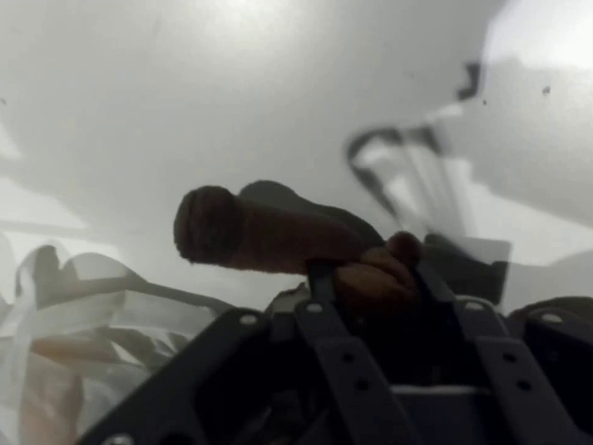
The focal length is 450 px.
(1) The spot at (49,291) to the soft brown plush animal toy at (284,237), how far?
Solution: 158 millimeters
(2) Looking at this photo, what's the depth of the spot at (16,37)?
Solution: 198 millimeters
(3) From the camera, how far is the soft brown plush animal toy at (284,237)?
Solution: 157 millimeters
(4) What distance separates the spot at (515,339) from the camera?
Solution: 105 millimeters
(5) What distance is the spot at (49,291) from the camera at?
Solution: 243 millimeters
(6) Range to the spot at (383,308)?
Solution: 142 millimeters
(7) I need to know which of the spot at (126,121) and the spot at (328,262) is farther from the camera.
Solution: The spot at (126,121)
(8) Does the spot at (517,202) fall at a range of less than 400 millimeters from the camera?
Solution: Yes
